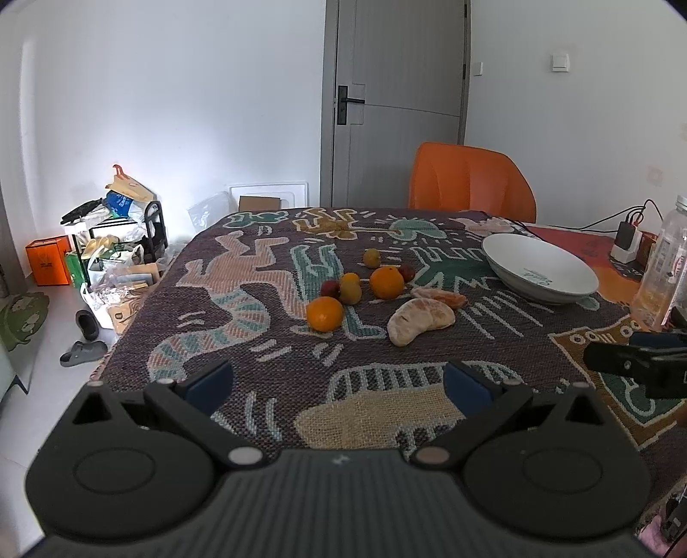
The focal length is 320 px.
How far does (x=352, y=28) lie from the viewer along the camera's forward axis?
1366mm

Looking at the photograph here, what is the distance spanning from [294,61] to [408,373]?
5.890ft

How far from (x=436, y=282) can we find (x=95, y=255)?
1.833m

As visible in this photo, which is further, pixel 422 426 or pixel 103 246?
pixel 103 246

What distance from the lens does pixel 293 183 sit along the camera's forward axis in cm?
179.6

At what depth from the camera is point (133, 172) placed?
1601mm

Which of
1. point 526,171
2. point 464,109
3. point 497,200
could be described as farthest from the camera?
point 464,109

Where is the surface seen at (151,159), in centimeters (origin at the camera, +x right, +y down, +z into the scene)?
(-114.9, -78.0, 158.7)

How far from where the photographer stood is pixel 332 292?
0.365 metres

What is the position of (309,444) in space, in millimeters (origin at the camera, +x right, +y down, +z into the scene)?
(-22, 113, 208)

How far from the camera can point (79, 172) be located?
4.938 feet

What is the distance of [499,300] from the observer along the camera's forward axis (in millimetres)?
381

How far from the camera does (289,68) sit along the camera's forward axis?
1456mm

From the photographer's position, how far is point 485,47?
1.296m

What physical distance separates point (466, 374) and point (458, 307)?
0.892 feet

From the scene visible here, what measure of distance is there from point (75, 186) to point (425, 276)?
2326 millimetres

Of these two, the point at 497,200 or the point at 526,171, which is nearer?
the point at 497,200
